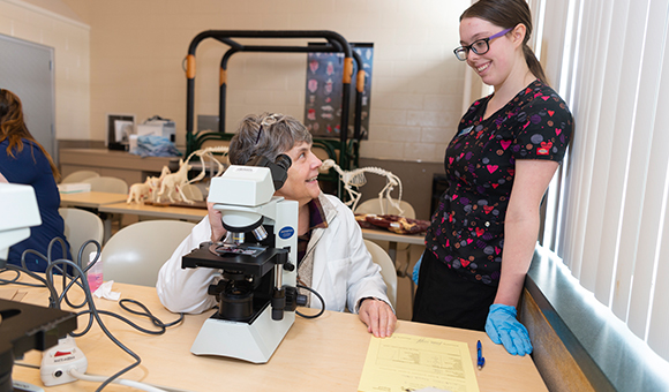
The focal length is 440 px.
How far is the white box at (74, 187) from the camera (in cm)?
337.5
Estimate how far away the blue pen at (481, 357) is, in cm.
97.1
